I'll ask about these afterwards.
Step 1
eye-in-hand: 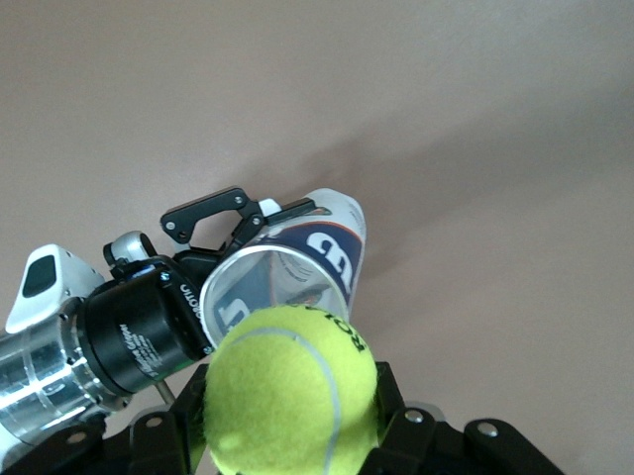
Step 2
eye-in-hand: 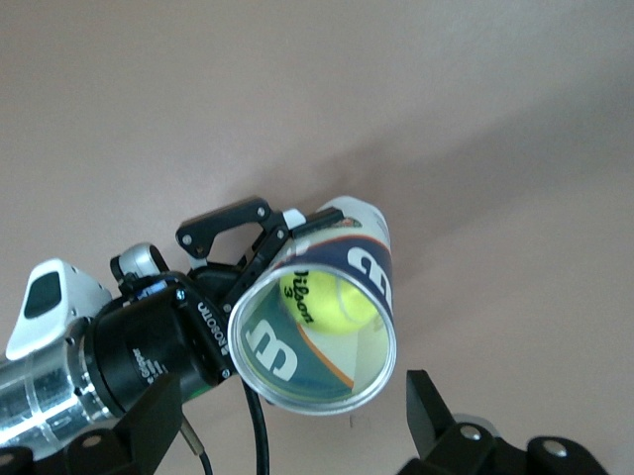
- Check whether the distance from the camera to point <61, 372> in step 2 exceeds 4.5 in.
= yes
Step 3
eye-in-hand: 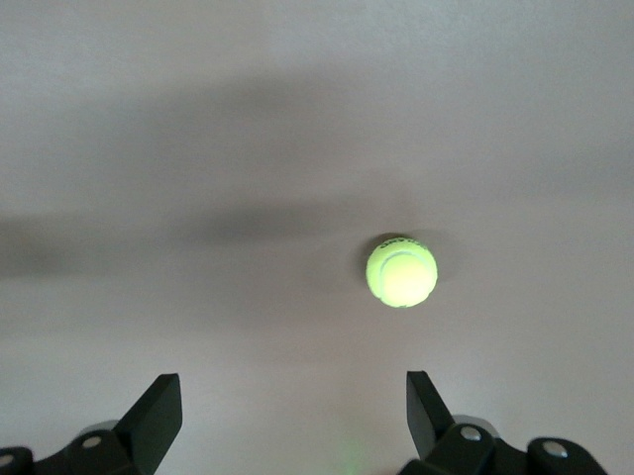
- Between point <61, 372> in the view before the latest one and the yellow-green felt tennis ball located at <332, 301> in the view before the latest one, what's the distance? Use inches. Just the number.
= 6
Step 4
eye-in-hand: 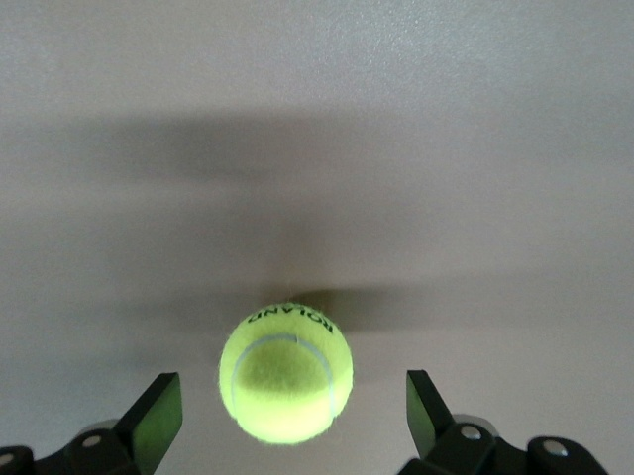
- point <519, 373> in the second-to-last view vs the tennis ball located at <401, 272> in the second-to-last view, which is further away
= point <519, 373> in the second-to-last view
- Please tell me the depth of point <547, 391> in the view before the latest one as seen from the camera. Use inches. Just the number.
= 19
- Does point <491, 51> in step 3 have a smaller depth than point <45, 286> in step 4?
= no
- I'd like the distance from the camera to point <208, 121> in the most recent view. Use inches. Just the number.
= 7
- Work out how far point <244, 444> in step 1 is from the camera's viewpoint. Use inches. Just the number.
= 5
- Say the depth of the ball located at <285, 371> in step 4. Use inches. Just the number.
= 7
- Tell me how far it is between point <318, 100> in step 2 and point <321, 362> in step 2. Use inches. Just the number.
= 10
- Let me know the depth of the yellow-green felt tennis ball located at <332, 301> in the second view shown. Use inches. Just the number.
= 9
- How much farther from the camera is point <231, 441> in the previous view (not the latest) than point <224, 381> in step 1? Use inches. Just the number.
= 17
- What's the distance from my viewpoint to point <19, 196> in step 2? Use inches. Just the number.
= 17
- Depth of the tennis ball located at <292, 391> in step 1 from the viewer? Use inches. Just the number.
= 5
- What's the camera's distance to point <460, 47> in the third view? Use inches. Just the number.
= 12
